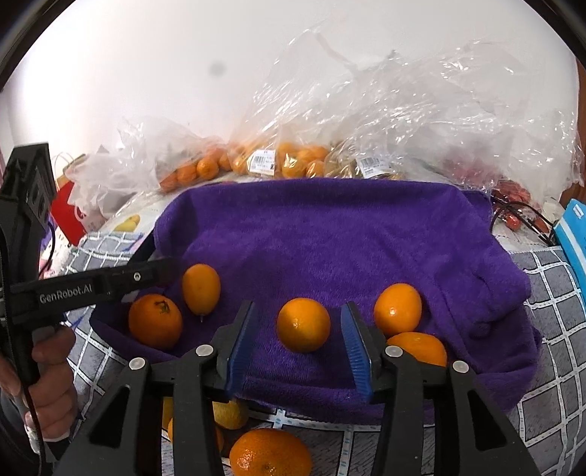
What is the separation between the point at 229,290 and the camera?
0.598ft

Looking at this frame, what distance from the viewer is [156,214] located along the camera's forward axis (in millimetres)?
321

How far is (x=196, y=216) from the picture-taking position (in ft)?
0.871

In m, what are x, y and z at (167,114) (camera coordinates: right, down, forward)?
(-0.285, -0.284, 0.418)

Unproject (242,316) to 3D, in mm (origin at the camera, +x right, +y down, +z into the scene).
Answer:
(-22, 34, 95)

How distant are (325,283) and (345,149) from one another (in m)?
0.187

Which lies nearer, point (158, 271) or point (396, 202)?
point (158, 271)

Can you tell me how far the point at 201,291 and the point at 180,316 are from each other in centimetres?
2.5

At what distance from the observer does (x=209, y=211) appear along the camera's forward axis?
0.879 ft

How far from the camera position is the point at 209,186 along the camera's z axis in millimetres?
270

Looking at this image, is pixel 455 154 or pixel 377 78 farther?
pixel 377 78

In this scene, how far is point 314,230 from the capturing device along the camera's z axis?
0.747 ft

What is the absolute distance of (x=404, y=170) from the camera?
250mm

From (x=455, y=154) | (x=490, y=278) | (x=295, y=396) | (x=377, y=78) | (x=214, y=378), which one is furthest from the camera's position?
(x=377, y=78)

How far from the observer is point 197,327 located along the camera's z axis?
0.517 feet

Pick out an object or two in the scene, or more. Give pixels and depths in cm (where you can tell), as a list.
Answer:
- checked cloth (551, 387)
- mandarin (303, 324): 12.3 cm

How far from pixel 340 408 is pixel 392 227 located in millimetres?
174

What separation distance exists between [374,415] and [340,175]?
0.843 ft
